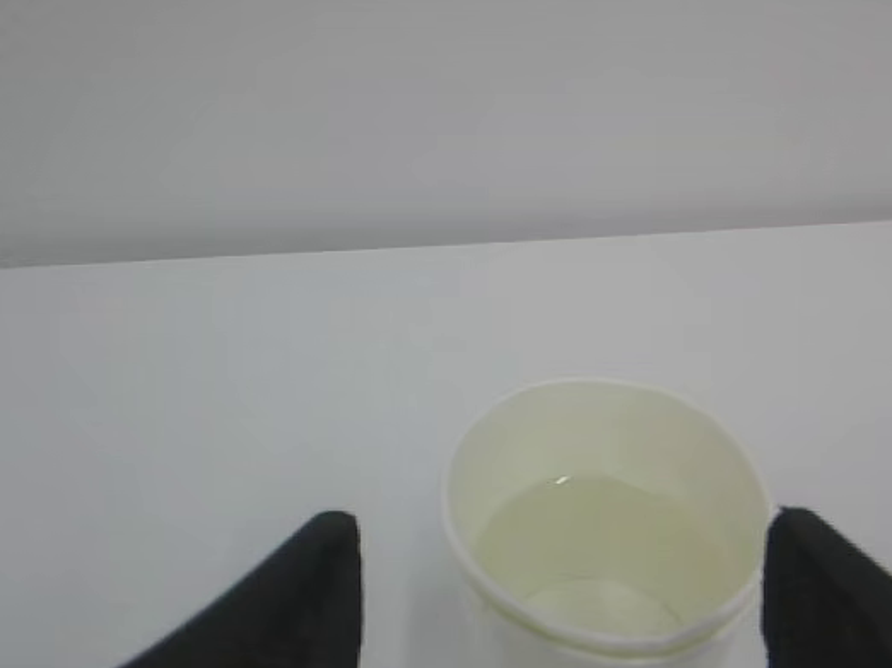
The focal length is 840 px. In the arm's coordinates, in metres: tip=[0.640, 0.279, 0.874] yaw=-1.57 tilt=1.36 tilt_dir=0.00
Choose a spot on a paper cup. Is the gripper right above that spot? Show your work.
Paper cup: at (604, 566)
Spot straight below the gripper: below the picture
Offset right in the picture ≈ 0.015 m
Offset up in the picture ≈ 0.071 m
Picture right, in the arm's axes = (cos(yaw), sin(yaw)) = (cos(-1.57), sin(-1.57)) = (0.001, -1.000)
Picture up, in the arm's axes = (-sin(yaw), cos(yaw)) = (1.000, 0.001)
Move = offset right · picture right + offset up · picture up = 0.015 · (0.001, -1.000) + 0.071 · (1.000, 0.001) = (0.071, -0.015) m
Target = tip + move = (0.640, 0.279) + (0.071, -0.015) = (0.711, 0.264) m
Distance to move = √(0.071² + (-0.015)²) = 0.073 m
Lined up (within 0.02 m)? 0.073 ≥ 0.02, so no
